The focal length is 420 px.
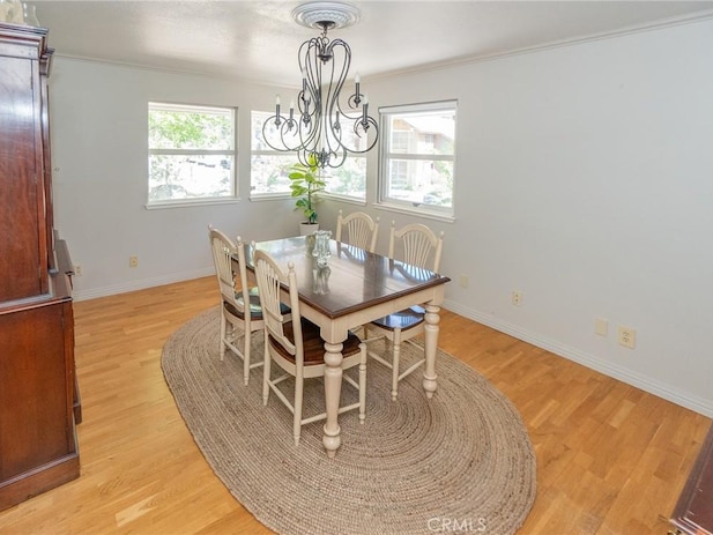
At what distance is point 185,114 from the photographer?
451cm

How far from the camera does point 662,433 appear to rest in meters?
2.35

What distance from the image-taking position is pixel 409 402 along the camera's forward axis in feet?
8.40

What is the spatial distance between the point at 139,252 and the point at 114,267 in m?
0.27

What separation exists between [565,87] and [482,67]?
2.54 ft

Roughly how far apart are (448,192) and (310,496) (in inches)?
119

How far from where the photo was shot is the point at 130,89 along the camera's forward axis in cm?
400

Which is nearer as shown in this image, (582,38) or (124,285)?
(582,38)

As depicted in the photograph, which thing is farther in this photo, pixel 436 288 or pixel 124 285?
pixel 124 285

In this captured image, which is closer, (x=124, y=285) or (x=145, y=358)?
(x=145, y=358)

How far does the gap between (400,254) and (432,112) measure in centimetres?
145

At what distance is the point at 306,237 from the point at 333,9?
1583 mm

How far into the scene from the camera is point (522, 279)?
345cm

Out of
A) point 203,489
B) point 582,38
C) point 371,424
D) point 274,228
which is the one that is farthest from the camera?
point 274,228

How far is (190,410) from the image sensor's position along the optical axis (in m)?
2.39

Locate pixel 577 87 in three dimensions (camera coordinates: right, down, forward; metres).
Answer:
(1.52, -1.24, 2.93)

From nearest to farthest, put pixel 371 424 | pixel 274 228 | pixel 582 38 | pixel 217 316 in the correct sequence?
pixel 371 424, pixel 582 38, pixel 217 316, pixel 274 228

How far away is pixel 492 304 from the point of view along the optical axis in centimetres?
371

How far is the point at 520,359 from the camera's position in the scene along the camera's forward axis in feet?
10.3

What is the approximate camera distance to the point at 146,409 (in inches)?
94.4

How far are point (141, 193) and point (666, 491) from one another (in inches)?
182

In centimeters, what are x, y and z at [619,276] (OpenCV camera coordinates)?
(177, 6, 287)

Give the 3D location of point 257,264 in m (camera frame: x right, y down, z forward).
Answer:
(-0.51, -0.02, 2.17)
